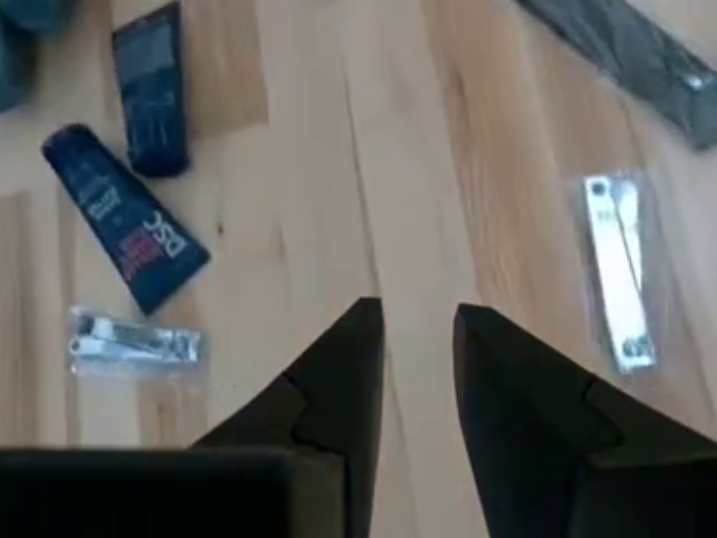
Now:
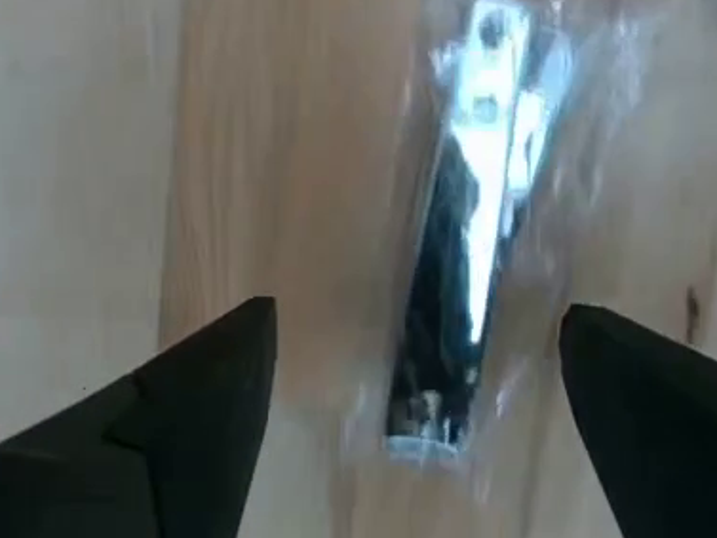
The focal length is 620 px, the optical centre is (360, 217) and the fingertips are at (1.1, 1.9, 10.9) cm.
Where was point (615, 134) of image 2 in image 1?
[666, 208]
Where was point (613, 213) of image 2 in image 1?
[681, 240]
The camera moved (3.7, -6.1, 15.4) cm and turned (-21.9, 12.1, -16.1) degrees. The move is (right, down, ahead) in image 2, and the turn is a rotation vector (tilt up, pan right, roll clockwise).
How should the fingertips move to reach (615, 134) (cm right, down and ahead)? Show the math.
Match in image 1: (666, 208)
Lens distortion: small
Without the rotation = (666, 208) rotated by (21.9, -12.1, 16.1) degrees = (552, 39)
Parallax in y = 39 − 134 = -95 px
Pixels from centre = 39 − 217 = -178 px
Depth = (focal length × move down − pixels from centre × move ahead) / parallax = (620 × (-6.1) − (-178) × 15.4) / (-95) = (-3782 − (-2741.2)) / (-95) = -1040.8 / (-95) = 11.0 cm
Right of the camera = (x − centre x) × depth / focal length = (615 − 360) × 11.0 / 620 = 4.5 cm
Down from the camera = (y − centre y) × depth / focal length = (134 − 217) × 11.0 / 620 = -1.5 cm
Offset = (right, down, depth) − fingertips = (4.5, -1.5, 11.0) − (1.1, 1.9, 10.9) = (3.4, -3.4, 0.1) cm
Would closing now pinch that exact spot? no
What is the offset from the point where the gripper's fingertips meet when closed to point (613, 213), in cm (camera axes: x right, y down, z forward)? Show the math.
Match in image 1: (681, 240)
Lens distortion: small
Without the rotation = (681, 240) rotated by (21.9, -12.1, 16.1) degrees = (552, 74)
Parallax in y = 74 − 213 = -139 px
Pixels from centre = 74 − 217 = -143 px
Depth = (focal length × move down − pixels from centre × move ahead) / parallax = (620 × (-6.1) − (-143) × 15.4) / (-139) = (-3782 − (-2202.2)) / (-139) = -1579.8 / (-139) = 11.4 cm
Right of the camera = (x − centre x) × depth / focal length = (613 − 360) × 11.4 / 620 = 4.7 cm
Down from the camera = (y − centre y) × depth / focal length = (213 − 217) × 11.4 / 620 = -0.1 cm
Offset = (right, down, depth) − fingertips = (4.7, -0.1, 11.4) − (1.1, 1.9, 10.9) = (3.6, -2.0, 0.5) cm
Would closing now pinch that exact spot? maybe
